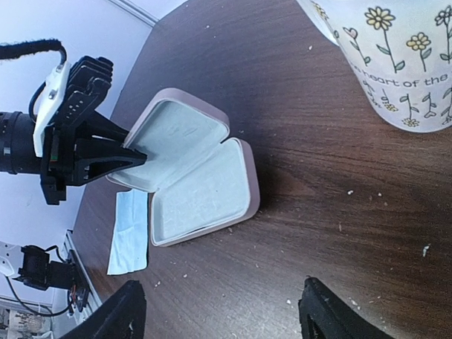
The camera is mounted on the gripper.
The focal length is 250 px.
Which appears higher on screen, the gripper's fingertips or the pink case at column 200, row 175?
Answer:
The pink case at column 200, row 175
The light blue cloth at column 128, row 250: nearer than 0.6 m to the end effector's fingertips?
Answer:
Yes
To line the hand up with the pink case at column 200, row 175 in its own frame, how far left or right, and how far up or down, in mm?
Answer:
Left by 20 mm, then down by 33 mm
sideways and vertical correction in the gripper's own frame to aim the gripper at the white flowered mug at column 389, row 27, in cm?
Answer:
Right by 6.1 cm, then up by 10.3 cm
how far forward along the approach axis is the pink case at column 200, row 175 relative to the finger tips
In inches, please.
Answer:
~6.7 in
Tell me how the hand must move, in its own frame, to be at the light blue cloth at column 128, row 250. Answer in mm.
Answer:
Left by 134 mm, then down by 174 mm, then forward by 196 mm
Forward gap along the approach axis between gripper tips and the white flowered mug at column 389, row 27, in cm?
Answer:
~1.9 cm
